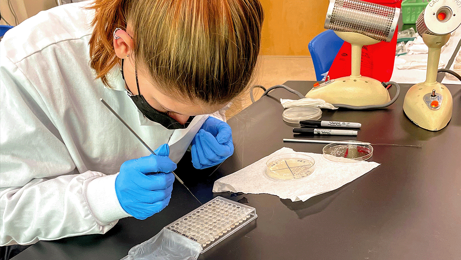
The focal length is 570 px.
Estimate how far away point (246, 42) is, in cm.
81.2
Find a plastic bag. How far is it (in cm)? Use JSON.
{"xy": [165, 248], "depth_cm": 85.3}
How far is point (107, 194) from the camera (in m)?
0.894
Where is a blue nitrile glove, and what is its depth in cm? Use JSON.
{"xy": [145, 183], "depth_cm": 88.2}
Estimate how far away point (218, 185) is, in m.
1.010
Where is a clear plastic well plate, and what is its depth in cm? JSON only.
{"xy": [214, 221], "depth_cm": 89.3}
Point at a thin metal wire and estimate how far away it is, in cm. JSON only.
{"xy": [143, 143], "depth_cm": 91.1}
